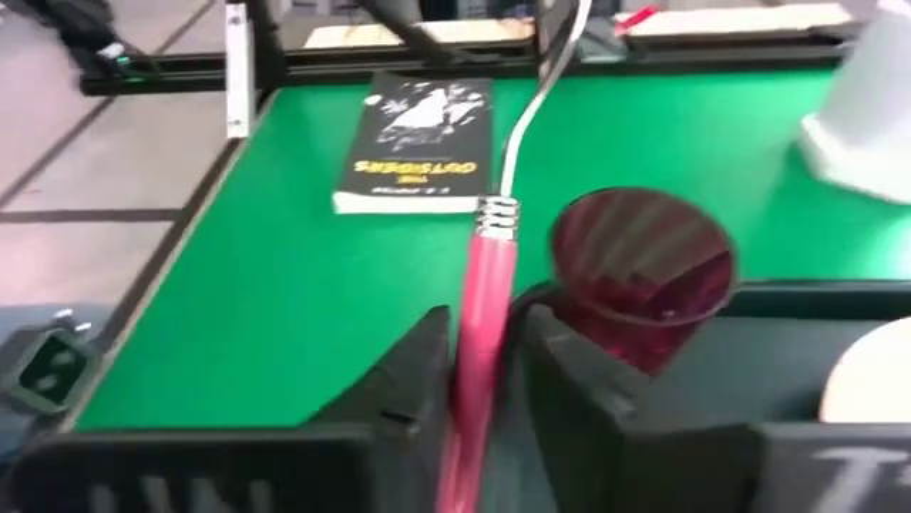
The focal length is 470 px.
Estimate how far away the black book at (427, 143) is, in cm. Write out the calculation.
Physical size: about 14.1 cm
Endpoints: (353, 143), (490, 143)
Size in the image = 490 - 353 = 137 px
Depth = focal length * physical size / size in the image = 470 * 14.1 / 137 = 48.4 cm
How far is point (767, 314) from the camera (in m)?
0.32
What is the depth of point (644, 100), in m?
0.53
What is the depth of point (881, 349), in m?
0.26
